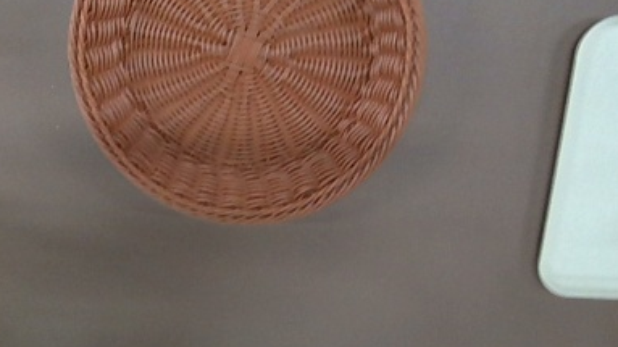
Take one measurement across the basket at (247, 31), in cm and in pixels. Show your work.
Physical size ≈ 29.0 cm
Edge pixels: (70, 42), (425, 42)
Size in the image = 425 - 70 = 355 px
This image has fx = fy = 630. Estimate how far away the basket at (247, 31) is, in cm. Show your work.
Distance = focal length × physical size / size in the image = 630 × 29.0 / 355 = 51.5 cm
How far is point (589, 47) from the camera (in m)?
0.547
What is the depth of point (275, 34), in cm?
54.8
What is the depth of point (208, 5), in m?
0.547
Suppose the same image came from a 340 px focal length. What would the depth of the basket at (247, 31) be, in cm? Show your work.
Distance = focal length × physical size / size in the image = 340 × 29.0 / 355 = 27.8 cm
